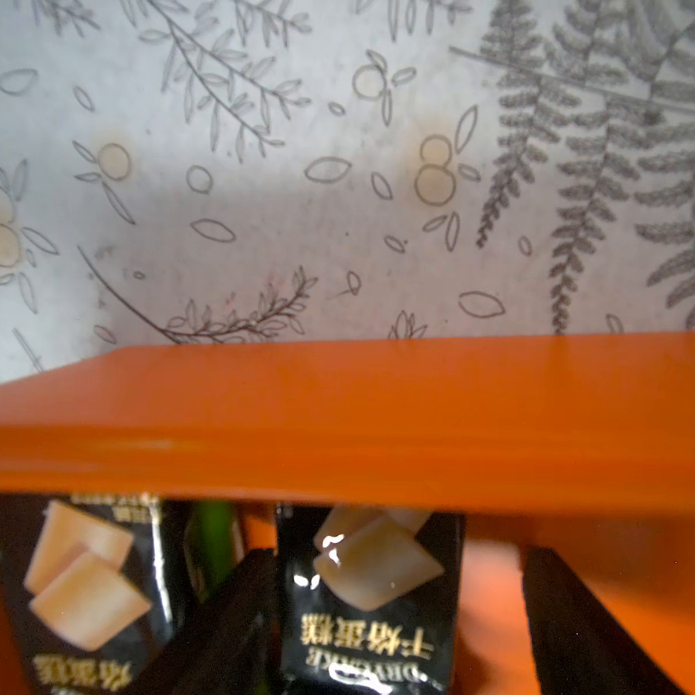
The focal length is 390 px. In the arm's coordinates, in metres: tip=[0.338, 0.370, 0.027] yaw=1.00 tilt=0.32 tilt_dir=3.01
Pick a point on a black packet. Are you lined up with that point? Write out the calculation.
Black packet: pixel (372, 607)
Spot straight below the gripper: (402, 569)
Error right in the picture: about -0.005 m
Error up in the picture: about -0.003 m
Picture right, in the arm's axes = (cos(yaw), sin(yaw)) = (cos(1.00), sin(1.00)) = (0.540, 0.841)
Picture up, in the arm's axes = (-sin(yaw), cos(yaw)) = (-0.841, 0.540)
Move = error right * picture right + error up * picture up = -0.005 * (0.540, 0.841) + (-0.003) * (-0.841, 0.540) = (0.000, -0.006) m
Goal = tip + move = (0.338, 0.370) + (0.000, -0.006) = (0.338, 0.364) m
Length of the move = sqrt(0.000^2 + (-0.006)^2) = 0.006 m
Lined up (within 0.02 m)? 0.006 < 0.02, so yes
